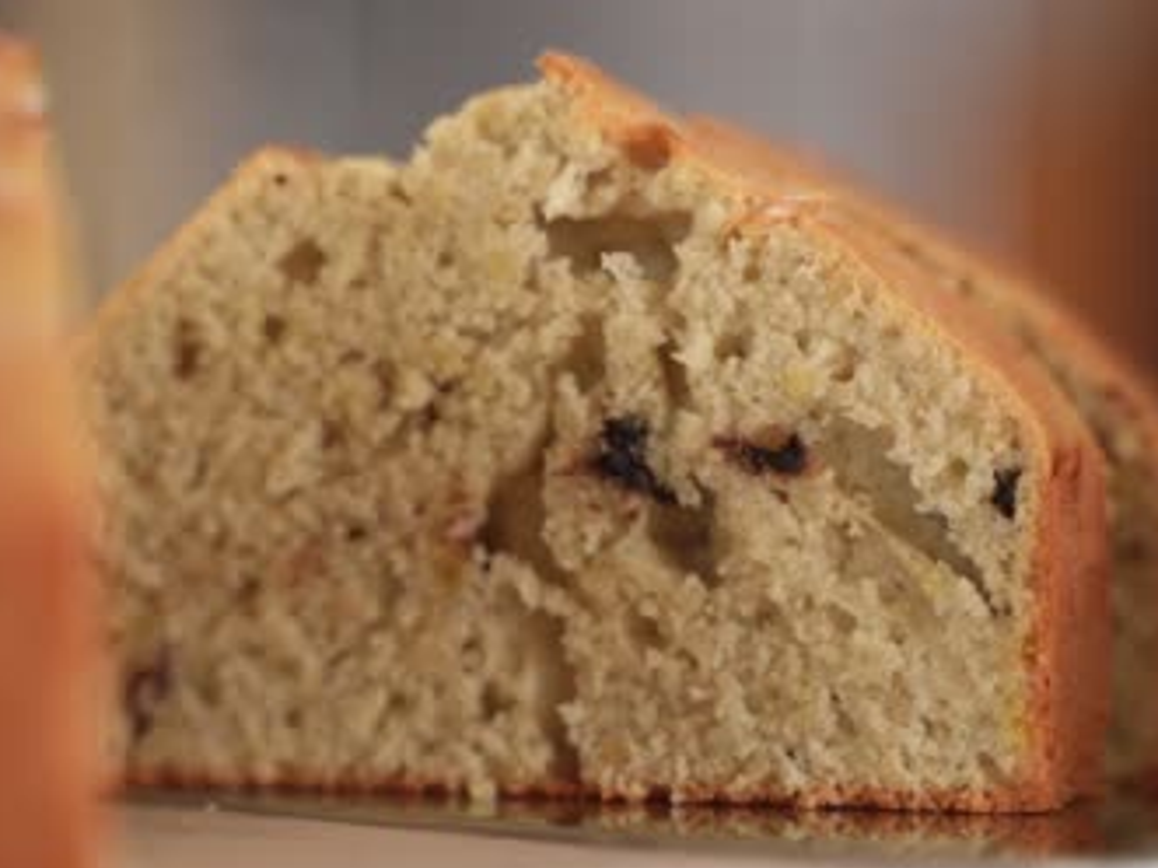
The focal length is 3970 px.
Prompt: Longest side of the slice of bread at [585, 484] — how long?
[A] 102 millimeters [B] 195 millimeters
Response: A

